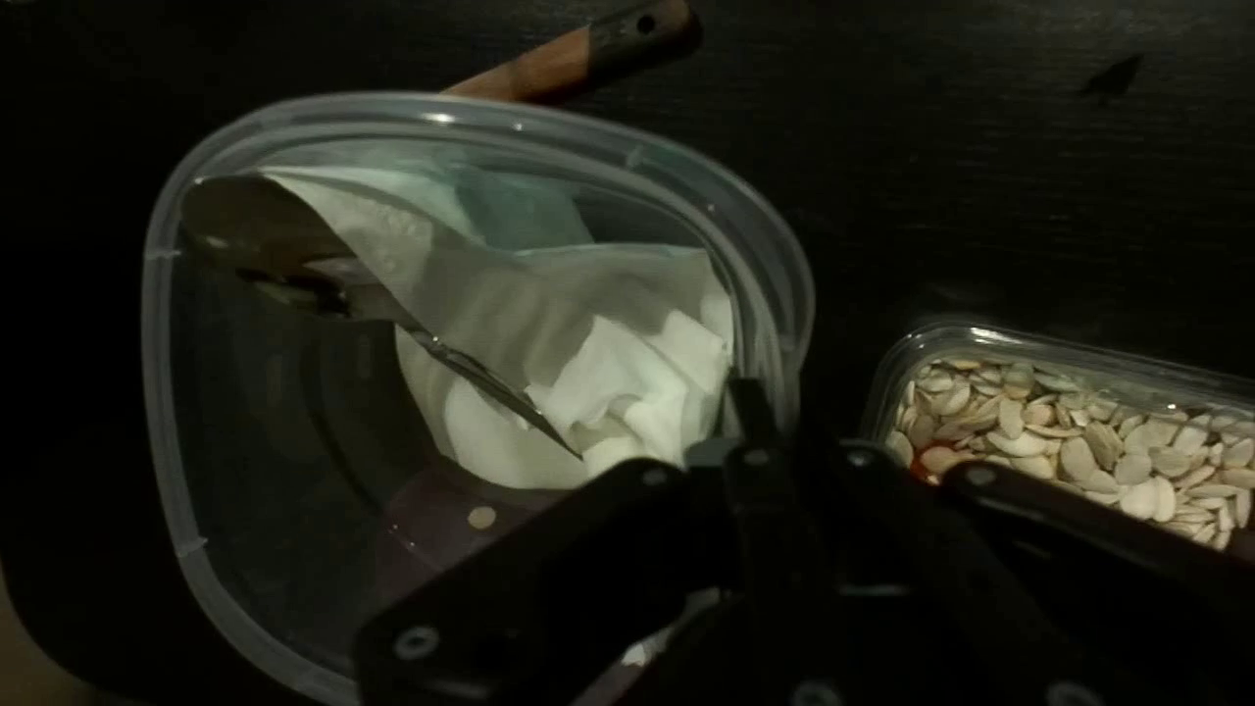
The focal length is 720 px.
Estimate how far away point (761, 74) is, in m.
0.330
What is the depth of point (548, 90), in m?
0.350
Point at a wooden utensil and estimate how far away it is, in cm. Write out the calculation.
Pixel: (651, 30)
Opposite edges: (563, 35), (581, 86)
Span in the image = sqrt((581 - 563)^2 + (86 - 35)^2) = 54 px
True span: about 2.4 cm
Distance = focal length * true span / span in the image = 720 * 2.4 / 54 = 32.0 cm
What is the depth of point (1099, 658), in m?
0.074
